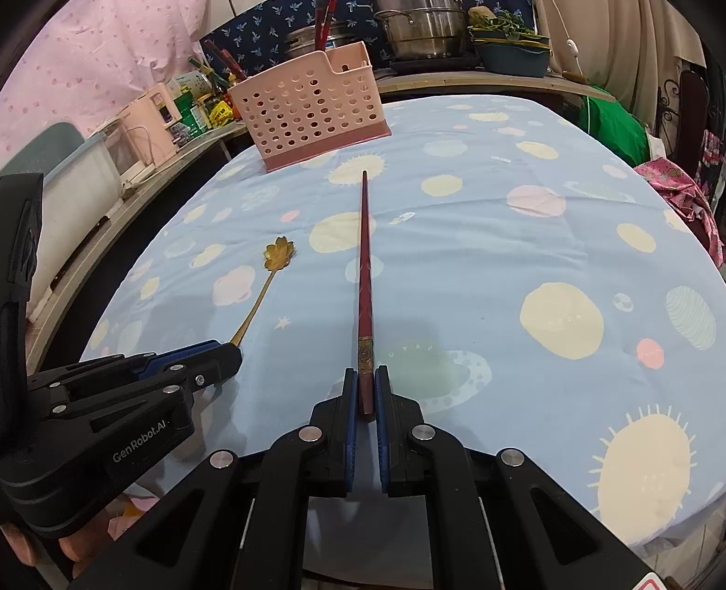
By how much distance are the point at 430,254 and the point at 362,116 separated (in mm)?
261

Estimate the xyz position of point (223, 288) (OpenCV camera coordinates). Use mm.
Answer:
(-112, -6, 212)

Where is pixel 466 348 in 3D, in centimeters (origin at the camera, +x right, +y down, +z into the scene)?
(4.8, 2.4, 12.5)

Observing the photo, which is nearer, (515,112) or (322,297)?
(322,297)

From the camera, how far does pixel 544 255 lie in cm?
14.5

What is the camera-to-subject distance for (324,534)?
0.084 m

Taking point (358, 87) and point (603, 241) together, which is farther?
point (358, 87)

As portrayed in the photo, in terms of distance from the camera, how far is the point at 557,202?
172 mm

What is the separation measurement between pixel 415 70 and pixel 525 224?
2.612ft

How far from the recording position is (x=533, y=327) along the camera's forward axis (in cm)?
12.0

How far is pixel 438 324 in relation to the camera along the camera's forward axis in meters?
0.138

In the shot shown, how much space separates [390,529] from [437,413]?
0.171ft

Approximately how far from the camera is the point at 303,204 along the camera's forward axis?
26.5 cm

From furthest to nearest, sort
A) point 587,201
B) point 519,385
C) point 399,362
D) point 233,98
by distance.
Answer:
point 233,98, point 587,201, point 399,362, point 519,385

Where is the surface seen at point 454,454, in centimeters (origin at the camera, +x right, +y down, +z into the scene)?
(2.3, 4.0, 6.2)

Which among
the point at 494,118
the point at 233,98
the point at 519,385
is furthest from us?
the point at 494,118

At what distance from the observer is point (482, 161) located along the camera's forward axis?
23.4cm

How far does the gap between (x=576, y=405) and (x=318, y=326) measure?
13.7 cm

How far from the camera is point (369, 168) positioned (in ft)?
0.903

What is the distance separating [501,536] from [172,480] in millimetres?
166

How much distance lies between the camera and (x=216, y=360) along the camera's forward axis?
134 mm

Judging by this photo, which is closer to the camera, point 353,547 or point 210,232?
point 353,547

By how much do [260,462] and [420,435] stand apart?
45mm
